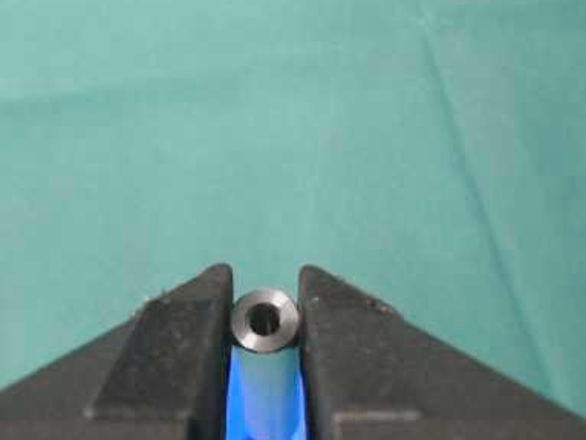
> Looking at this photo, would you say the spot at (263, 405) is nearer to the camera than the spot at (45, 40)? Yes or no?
Yes
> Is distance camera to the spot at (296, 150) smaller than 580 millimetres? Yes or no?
Yes
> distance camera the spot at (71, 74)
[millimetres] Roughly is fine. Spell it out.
Three hundred fifty-six millimetres
